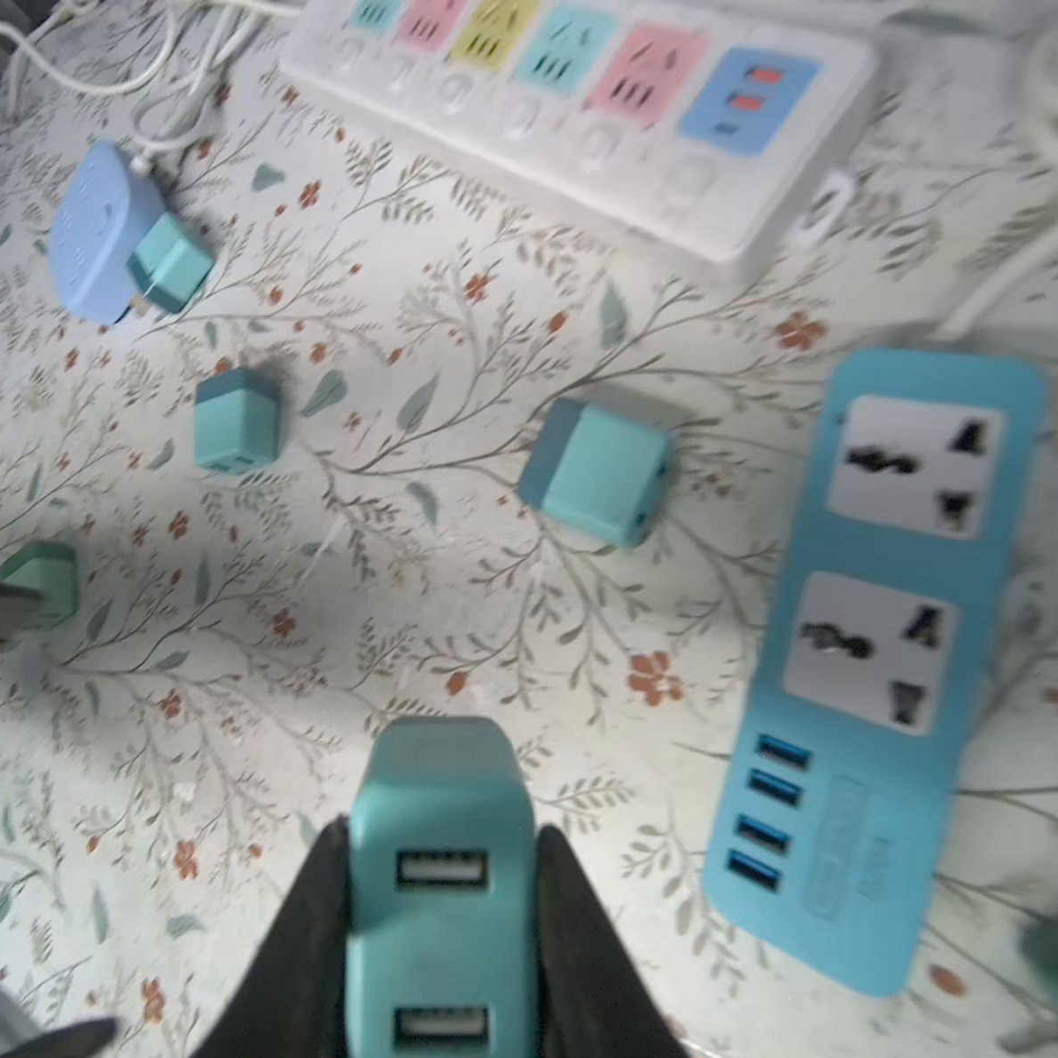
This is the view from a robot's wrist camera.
In standard image pixel coordinates, would the check x(the light blue socket cube located at (592, 481)) < x(the blue power strip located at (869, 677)) pass?
Yes.
Which side of the blue power strip is the teal plug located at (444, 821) not on, left or right?
Right.
Pulled directly away from the camera, would the teal plug lead the way ahead of the blue power strip?
No.
